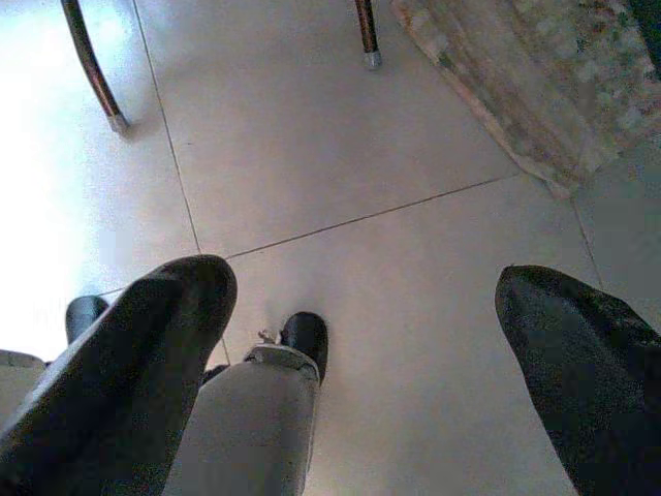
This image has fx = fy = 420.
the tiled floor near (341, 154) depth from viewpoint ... 25.5 in
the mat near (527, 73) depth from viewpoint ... 26.3 in
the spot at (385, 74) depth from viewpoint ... 25.9 in
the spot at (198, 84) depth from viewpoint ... 25.4 in
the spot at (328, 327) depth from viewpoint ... 24.9 in
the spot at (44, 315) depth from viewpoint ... 24.3 in
